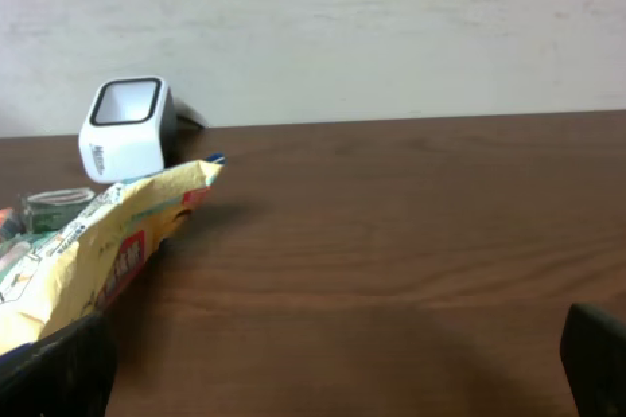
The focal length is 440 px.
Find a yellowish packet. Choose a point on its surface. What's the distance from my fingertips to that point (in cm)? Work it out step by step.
Where the fingertips would meet: pixel (330, 352), depth ≈ 9.5 cm
Yellowish packet: pixel (73, 272), depth ≈ 24.4 cm
Forward = object depth - fingertip depth = 24.4 - 9.5 = 14.9 cm
Right of the fingertips ≈ -14.5 cm
Down from the fingertips ≈ 1.0 cm
Straight-line distance = √(forward² + right² + down²) = √(14.9² + (-14.5)² + 1.0²) = 20.8 cm
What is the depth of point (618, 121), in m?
0.572
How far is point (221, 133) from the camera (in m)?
0.608
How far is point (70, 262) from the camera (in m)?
0.245
